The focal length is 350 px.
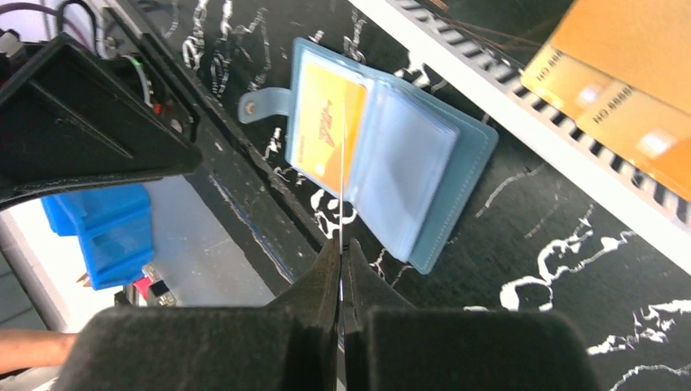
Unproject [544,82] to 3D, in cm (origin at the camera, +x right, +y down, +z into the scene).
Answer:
(8.6, -5.1, 15.2)

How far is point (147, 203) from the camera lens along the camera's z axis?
591 millimetres

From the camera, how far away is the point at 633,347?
18.8 centimetres

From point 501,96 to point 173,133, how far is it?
157 millimetres

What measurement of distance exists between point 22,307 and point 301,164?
2205 mm

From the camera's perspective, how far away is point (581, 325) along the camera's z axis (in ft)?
0.660

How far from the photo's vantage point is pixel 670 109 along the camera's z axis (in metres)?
0.130

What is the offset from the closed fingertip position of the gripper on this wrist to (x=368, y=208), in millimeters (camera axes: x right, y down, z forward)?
(18, -12, 99)

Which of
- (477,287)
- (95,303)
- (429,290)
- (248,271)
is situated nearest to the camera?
(477,287)

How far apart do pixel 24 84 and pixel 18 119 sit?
0.62 inches

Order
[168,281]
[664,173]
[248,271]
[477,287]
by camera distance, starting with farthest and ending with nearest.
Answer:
[168,281], [248,271], [477,287], [664,173]

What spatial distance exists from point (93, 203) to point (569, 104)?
23.91 inches

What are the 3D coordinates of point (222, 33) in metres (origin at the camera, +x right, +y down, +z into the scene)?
(-0.108, -0.145, 0.307)

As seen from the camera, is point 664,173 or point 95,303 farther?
point 95,303

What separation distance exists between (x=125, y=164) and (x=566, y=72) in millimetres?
200

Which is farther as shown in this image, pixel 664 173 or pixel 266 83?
pixel 266 83

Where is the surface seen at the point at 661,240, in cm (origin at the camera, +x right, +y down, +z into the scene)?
(11.7, 1.5, 13.0)

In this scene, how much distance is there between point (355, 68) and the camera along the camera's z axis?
222 mm

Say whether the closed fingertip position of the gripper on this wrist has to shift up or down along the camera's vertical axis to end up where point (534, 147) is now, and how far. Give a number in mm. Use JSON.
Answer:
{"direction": "up", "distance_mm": 40}

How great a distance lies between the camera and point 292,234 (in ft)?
1.196

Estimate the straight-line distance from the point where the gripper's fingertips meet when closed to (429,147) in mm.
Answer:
77

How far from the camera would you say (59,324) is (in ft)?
5.743

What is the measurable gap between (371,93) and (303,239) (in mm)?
182

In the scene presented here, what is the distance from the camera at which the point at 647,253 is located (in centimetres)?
16.7

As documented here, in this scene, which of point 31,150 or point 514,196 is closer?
point 31,150

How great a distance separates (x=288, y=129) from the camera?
0.982 feet

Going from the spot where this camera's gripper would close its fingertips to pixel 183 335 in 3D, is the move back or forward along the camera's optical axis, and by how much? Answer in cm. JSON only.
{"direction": "back", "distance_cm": 11.7}
